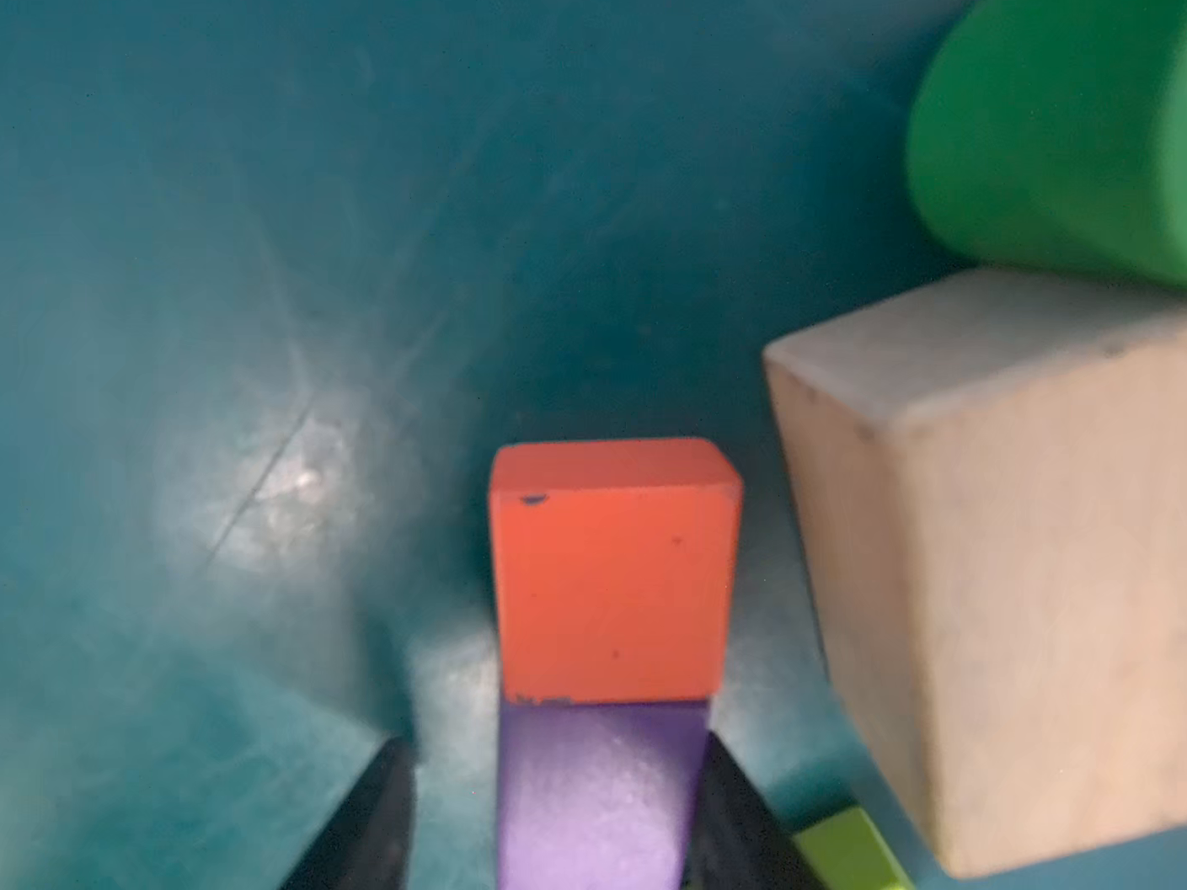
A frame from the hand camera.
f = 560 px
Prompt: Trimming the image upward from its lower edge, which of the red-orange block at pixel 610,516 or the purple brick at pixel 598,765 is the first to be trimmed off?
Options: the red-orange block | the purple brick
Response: the purple brick

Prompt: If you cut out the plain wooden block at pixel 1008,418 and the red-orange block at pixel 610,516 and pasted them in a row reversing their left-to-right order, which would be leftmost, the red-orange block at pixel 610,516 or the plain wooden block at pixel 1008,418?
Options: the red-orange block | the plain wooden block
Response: the plain wooden block

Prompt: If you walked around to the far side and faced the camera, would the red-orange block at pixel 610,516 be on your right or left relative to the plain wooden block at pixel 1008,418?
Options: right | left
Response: right

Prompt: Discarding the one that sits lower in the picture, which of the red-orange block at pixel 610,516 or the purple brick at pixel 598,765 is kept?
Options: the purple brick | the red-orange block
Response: the red-orange block

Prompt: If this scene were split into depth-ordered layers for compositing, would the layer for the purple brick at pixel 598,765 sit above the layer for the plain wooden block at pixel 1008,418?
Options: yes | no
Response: no

